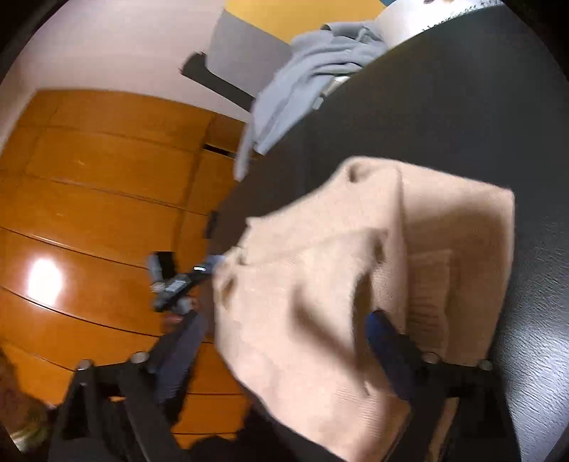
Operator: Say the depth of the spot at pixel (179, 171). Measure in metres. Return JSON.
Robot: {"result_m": 1.222}
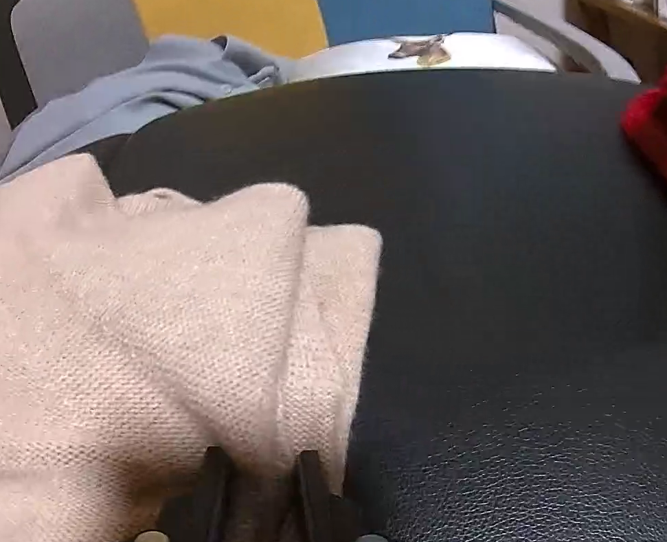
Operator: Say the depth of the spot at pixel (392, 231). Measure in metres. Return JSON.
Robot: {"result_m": 0.206}
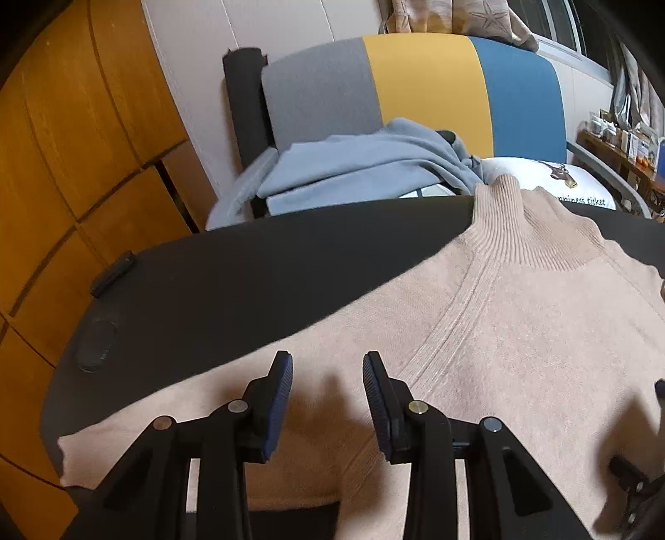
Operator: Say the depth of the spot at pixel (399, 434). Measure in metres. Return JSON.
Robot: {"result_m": 0.070}
